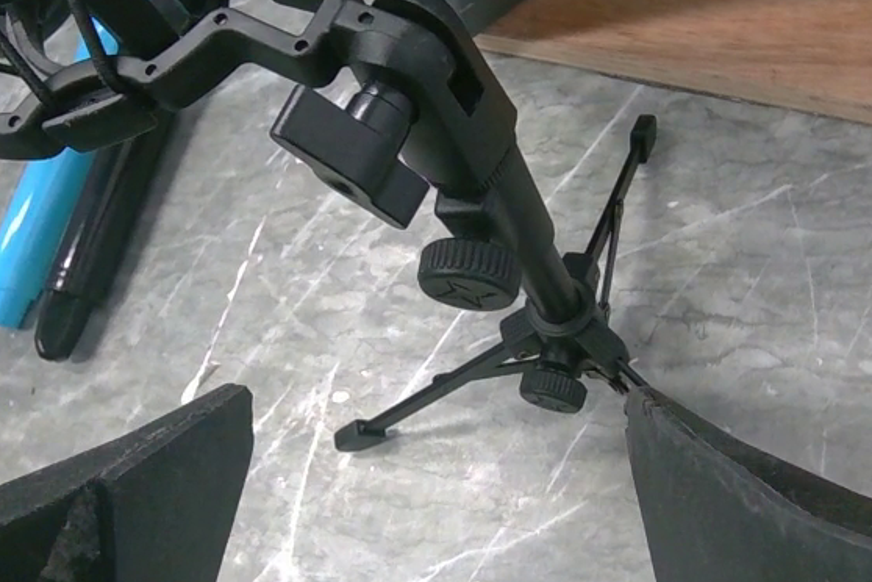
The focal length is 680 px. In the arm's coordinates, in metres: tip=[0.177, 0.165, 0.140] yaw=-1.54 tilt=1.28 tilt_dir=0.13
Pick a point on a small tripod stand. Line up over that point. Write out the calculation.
Small tripod stand: pixel (538, 302)
Where the gripper would land: (565, 486)
Error right in the image ≈ 0.012 m, after correcting for the viewing angle (in raw pixels, the point is left of the landing spot)
Error up in the image ≈ 0.043 m
Image right, in the arm's axes = (cos(yaw), sin(yaw)) = (cos(-1.54), sin(-1.54)) = (0.031, -1.000)
Image up, in the arm's axes = (-sin(yaw), cos(yaw)) = (1.000, 0.031)
Move = error right × image right + error up × image up = 0.012 × (0.031, -1.000) + 0.043 × (1.000, 0.031) = (0.043, -0.011) m
Goal = tip + move = (0.177, 0.165) + (0.043, -0.011) = (0.220, 0.154) m
Distance to move = √(0.043² + (-0.011)²) = 0.044 m
Lined up before the move (within 0.02 m)? 0.044 ≥ 0.02, so no
